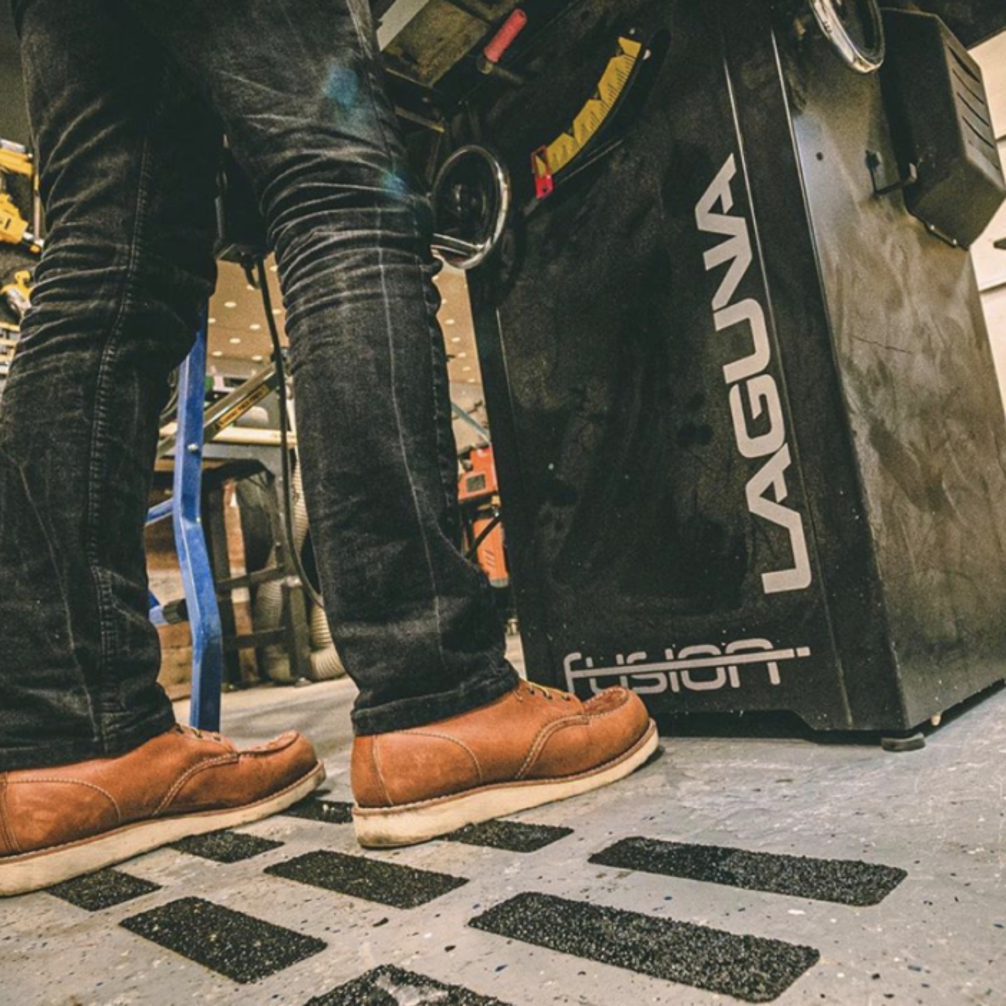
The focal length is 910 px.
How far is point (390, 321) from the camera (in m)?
0.713
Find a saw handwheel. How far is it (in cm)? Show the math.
Position in the image: (470, 207)
Endpoints: (462, 270), (477, 145)
Size in the image = sqrt((477 - 462)^2 + (270 - 145)^2) = 126 px
True size: about 14.3 cm
Depth = focal length * true size / size in the image = 910 * 14.3 / 126 = 103.3 cm
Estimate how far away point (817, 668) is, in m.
0.824
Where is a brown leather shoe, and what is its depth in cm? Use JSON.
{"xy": [135, 803], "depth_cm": 74.5}
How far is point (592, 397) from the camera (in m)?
0.960
